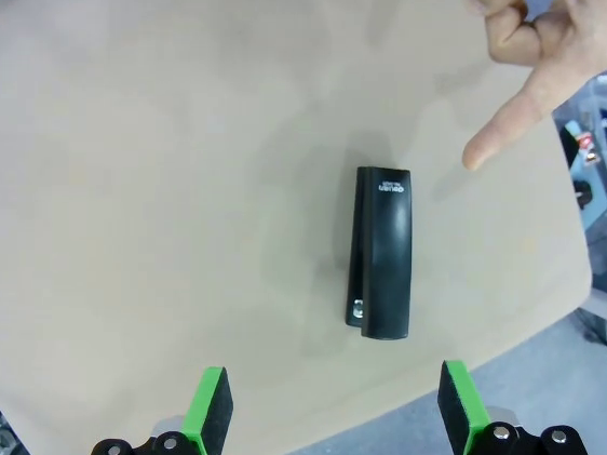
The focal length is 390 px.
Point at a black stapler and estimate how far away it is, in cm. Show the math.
Position in the image: (377, 308)
Edge pixels: (376, 338), (384, 169)
Size in the image = sqrt((384 - 376)**2 + (338 - 169)**2) = 169 px
Actual size ~ 10.9 cm
Distance = focal length * actual size / size in the image = 390 * 10.9 / 169 = 25.2 cm
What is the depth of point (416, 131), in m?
0.279
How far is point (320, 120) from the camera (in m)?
0.269
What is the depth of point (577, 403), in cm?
151.3
